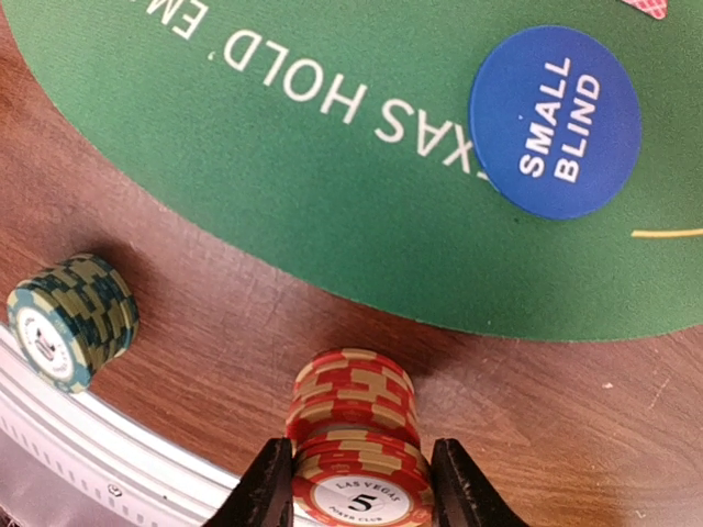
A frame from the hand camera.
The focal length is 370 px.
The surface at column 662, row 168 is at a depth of 7.9 cm.
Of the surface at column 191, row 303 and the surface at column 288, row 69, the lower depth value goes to the surface at column 288, row 69.
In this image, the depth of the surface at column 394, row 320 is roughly 10.6 cm.
